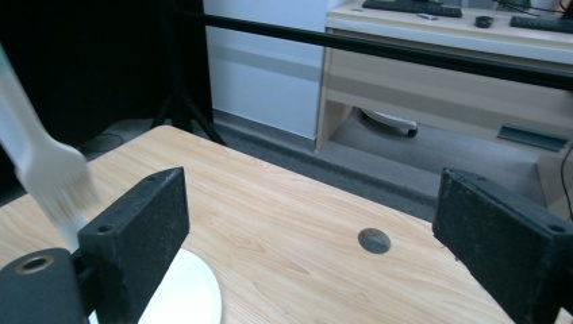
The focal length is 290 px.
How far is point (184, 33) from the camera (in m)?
1.41
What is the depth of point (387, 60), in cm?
126.9
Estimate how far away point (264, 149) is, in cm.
168.2
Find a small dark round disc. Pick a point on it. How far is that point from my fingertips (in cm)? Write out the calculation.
Where the fingertips would meet: pixel (309, 178), depth ≈ 11.2 cm
Small dark round disc: pixel (375, 242), depth ≈ 45.1 cm
Forward = object depth - fingertip depth = 45.1 - 11.2 = 33.9 cm
Right of the fingertips ≈ 12.8 cm
Down from the fingertips ≈ 11.8 cm
Distance = √(forward² + right² + down²) = √(33.9² + 12.8² + 11.8²) = 38.1 cm
